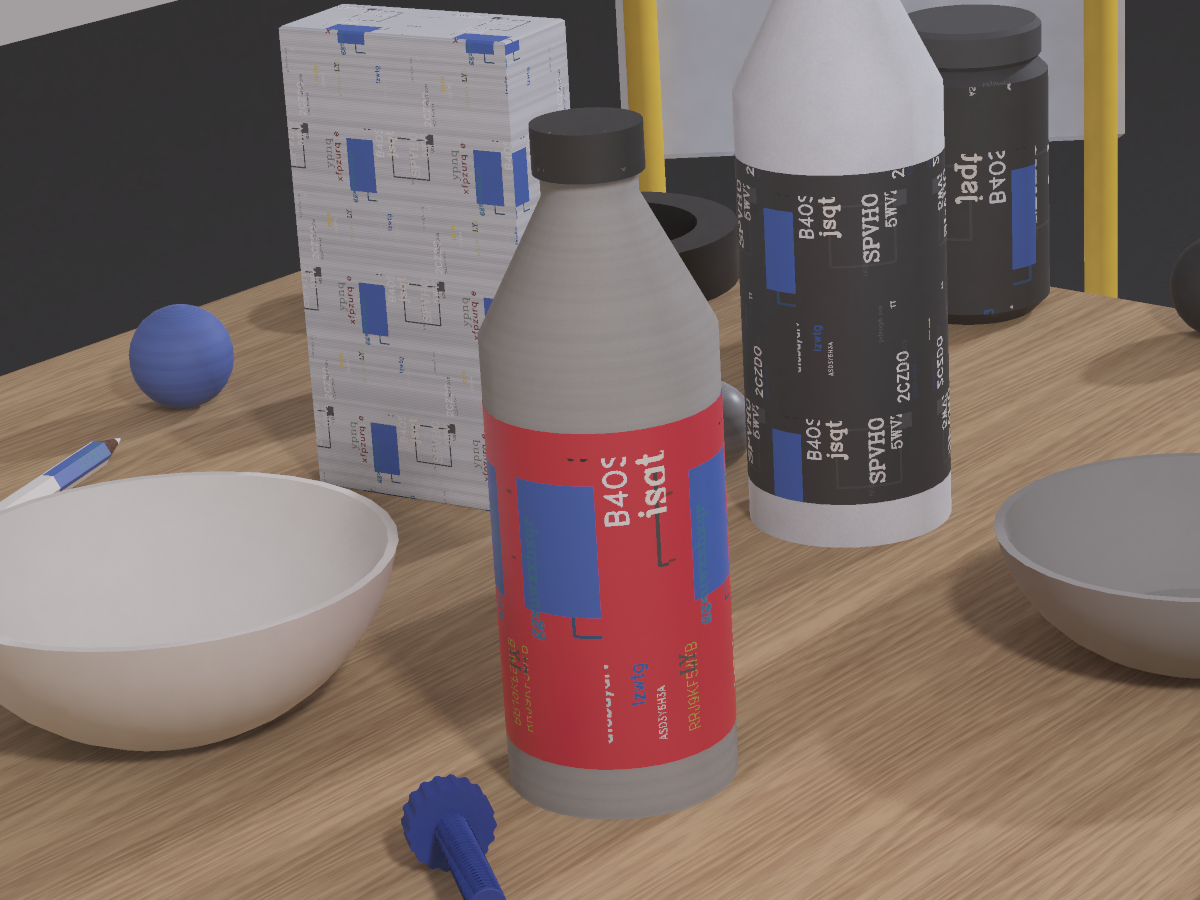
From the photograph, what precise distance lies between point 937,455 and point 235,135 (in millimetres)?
4601

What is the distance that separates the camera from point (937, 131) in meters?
1.000

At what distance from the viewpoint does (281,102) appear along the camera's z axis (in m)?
5.756

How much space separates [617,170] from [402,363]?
0.279 meters

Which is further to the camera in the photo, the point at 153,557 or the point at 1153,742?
the point at 153,557

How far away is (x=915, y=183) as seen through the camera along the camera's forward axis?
994 millimetres

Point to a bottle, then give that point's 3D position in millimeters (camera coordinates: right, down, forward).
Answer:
(607,492), at (2, 11, 819)

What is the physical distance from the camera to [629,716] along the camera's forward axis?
2.758 feet

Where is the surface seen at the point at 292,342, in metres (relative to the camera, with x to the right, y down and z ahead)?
(-0.125, -0.044, 1.272)

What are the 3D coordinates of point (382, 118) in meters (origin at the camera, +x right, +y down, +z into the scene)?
(-0.073, -0.111, 1.047)

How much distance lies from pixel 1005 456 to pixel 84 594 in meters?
0.330

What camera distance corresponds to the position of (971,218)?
1223 mm

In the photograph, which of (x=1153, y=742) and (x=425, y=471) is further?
(x=425, y=471)

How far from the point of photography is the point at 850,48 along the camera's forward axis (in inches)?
38.61

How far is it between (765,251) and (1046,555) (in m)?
0.136

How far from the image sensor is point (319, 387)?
3.602 ft

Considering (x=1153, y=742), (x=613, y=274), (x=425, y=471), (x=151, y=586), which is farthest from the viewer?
(x=425, y=471)

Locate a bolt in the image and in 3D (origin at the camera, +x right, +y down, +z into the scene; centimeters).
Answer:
(453, 833), at (-3.8, 9.9, 81.3)

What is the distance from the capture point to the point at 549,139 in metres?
0.808
